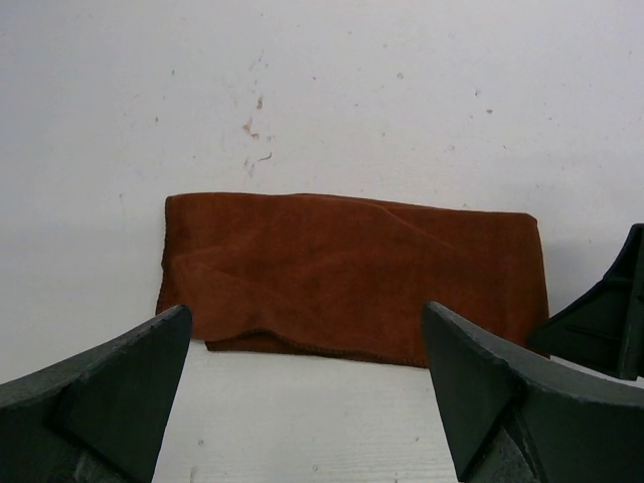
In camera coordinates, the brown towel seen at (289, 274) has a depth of 0.35 m.
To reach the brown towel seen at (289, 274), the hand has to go left.
